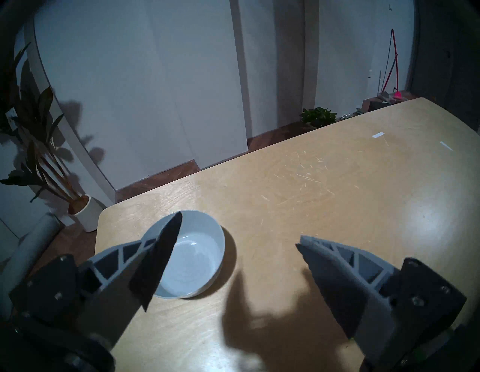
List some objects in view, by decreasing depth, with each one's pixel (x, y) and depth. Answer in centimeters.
- small green plant: [318, 117]; 160.3 cm
- white plant pot: [88, 217]; 119.9 cm
- white bowl: [195, 262]; 25.5 cm

